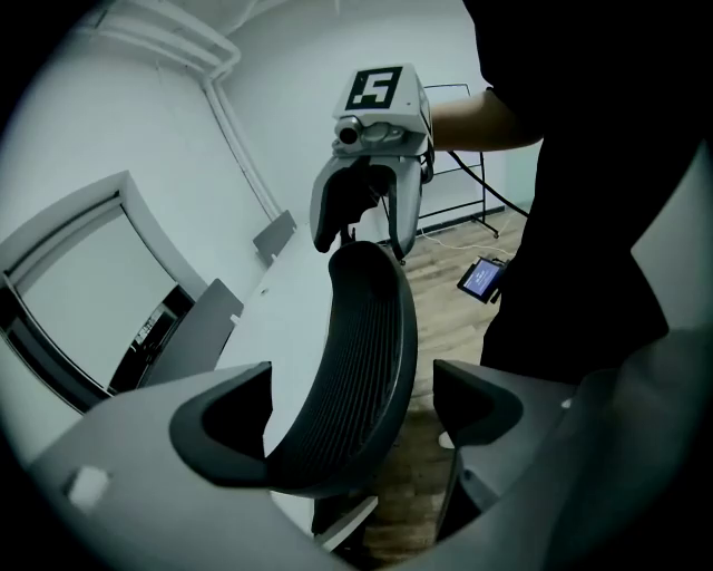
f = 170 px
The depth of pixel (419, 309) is 1.42m.
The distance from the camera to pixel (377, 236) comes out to 2.15m.
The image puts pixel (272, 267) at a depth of 1.27m.
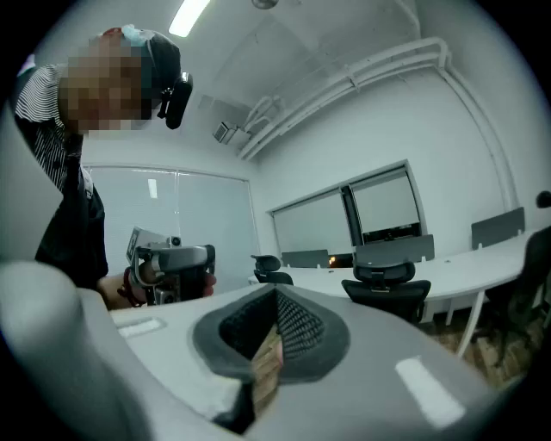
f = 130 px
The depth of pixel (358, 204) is 1.50m.
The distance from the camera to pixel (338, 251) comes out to 1.66m.
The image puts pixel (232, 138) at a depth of 2.02m.
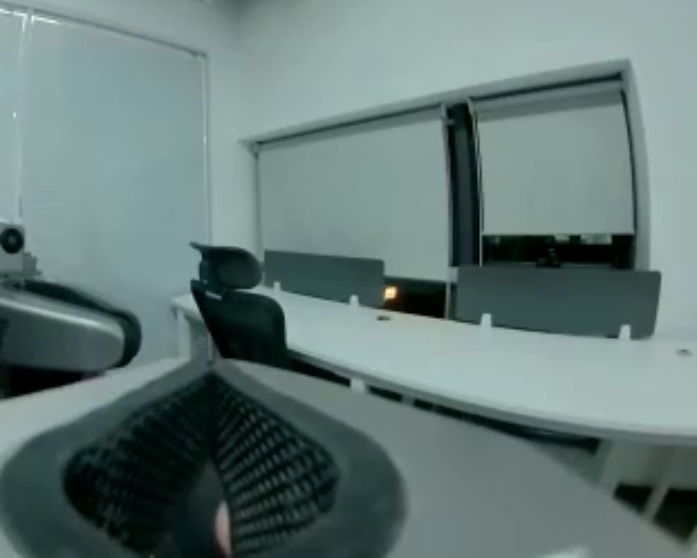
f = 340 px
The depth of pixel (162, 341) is 1.90m.
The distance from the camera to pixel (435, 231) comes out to 1.83m.
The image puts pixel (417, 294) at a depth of 1.94m.
